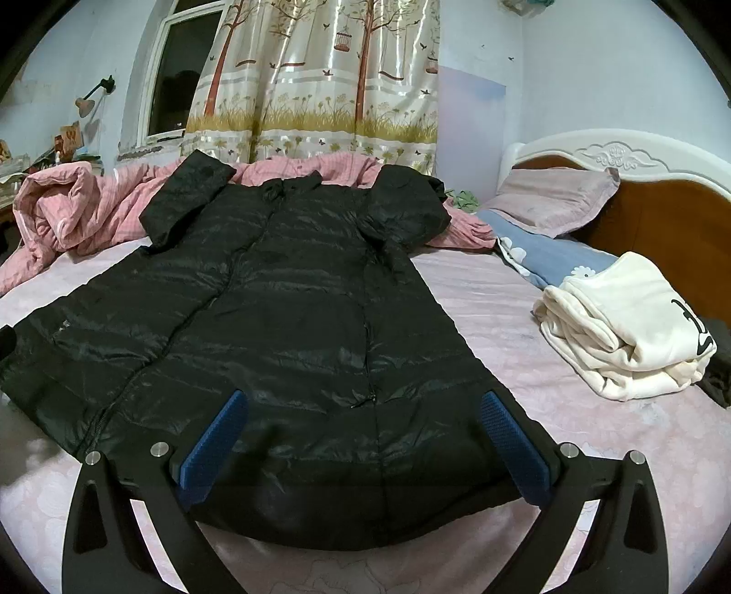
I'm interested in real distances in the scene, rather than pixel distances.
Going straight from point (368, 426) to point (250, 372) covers 9 cm.
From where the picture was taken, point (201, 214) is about 50 cm away.
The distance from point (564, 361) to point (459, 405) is 22 cm.
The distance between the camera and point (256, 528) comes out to 9 cm.
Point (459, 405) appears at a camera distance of 16 cm.
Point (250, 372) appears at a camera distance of 18 cm.
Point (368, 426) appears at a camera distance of 15 cm.
